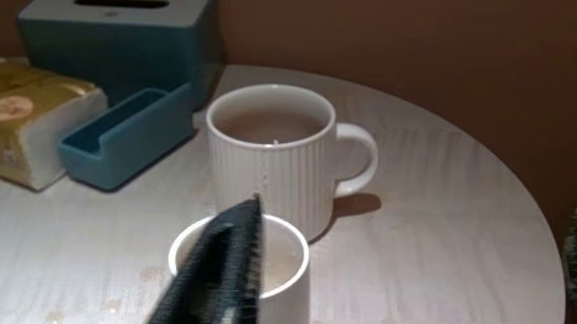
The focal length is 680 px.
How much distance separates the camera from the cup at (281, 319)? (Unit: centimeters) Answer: The cup at (281, 319) sits about 34.3 centimeters away.
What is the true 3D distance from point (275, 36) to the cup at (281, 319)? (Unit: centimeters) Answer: Best guess: 49.8 centimeters.
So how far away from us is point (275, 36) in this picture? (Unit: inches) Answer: Close to 31.1 inches.
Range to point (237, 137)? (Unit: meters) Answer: 0.545 meters or so.
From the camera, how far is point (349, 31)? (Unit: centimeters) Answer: Depth: 77.8 centimeters.
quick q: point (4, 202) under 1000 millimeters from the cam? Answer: Yes.
